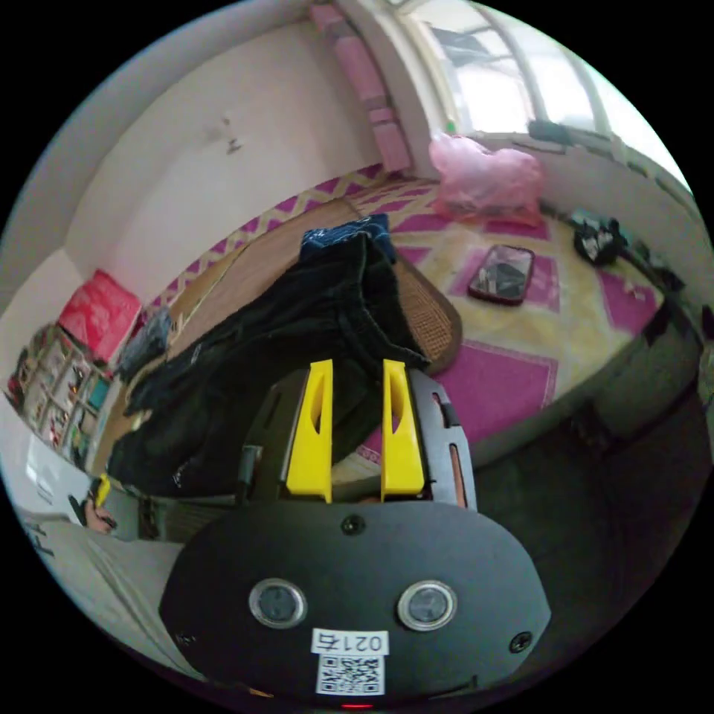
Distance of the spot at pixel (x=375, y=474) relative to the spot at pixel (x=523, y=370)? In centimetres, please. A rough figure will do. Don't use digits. twenty-one centimetres
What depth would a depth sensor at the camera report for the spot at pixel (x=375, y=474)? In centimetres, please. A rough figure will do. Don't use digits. twenty centimetres
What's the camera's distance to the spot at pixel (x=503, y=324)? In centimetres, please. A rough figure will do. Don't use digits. twenty-six centimetres
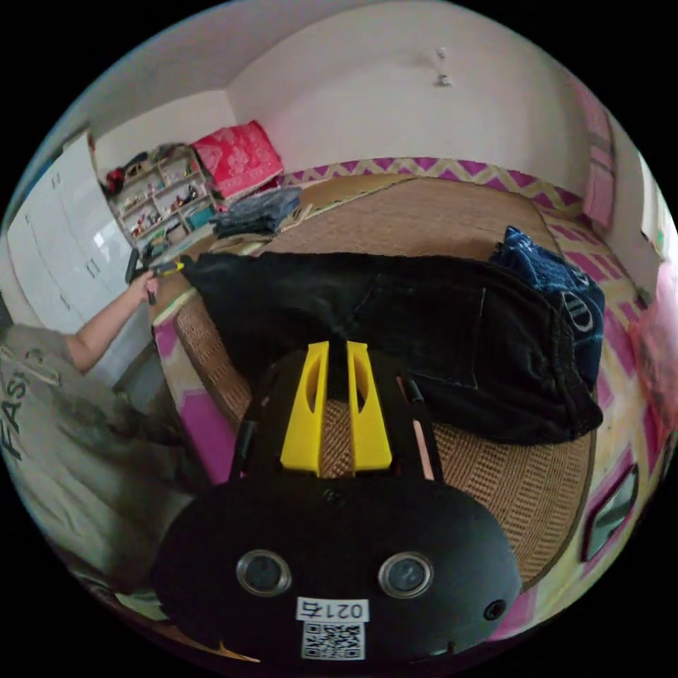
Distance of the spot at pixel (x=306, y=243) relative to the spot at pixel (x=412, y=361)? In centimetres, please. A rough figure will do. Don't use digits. fifty centimetres
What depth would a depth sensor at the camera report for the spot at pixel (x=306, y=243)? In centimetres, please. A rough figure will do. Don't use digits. fifty-six centimetres
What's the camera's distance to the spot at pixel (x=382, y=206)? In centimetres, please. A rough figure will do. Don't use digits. seventy-one centimetres
